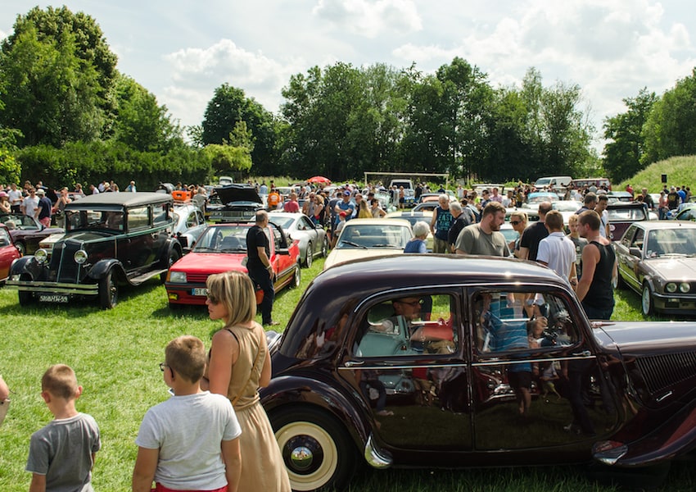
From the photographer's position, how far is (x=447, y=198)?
11445mm

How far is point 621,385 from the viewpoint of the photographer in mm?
4090

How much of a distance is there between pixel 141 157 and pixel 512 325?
131 ft

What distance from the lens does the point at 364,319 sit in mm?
4066

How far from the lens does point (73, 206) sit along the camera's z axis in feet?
36.9

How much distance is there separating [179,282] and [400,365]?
22.9ft

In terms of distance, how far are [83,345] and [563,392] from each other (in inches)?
274

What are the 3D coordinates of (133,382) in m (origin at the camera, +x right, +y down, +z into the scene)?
(-2.60, 1.66, 6.80)

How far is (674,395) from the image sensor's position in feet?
13.5

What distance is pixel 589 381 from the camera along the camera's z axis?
402cm

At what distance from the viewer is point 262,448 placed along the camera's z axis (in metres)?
3.13

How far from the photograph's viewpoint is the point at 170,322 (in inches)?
376

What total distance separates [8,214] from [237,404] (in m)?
15.3

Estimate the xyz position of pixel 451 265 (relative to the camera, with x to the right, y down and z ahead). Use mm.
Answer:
(814, 151, 4391)

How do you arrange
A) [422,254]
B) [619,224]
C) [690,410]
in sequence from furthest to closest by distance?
[619,224] > [422,254] > [690,410]

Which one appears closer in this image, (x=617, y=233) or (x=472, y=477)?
(x=472, y=477)

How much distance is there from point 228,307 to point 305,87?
7158 cm

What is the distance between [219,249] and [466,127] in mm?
56263

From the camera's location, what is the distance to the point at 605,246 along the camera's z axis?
615cm

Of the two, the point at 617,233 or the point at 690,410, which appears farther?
the point at 617,233

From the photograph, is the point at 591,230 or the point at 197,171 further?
the point at 197,171

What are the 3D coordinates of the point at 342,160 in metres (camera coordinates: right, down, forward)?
(-0.66, -10.65, 69.56)

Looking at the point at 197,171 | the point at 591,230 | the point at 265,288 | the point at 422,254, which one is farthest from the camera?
the point at 197,171
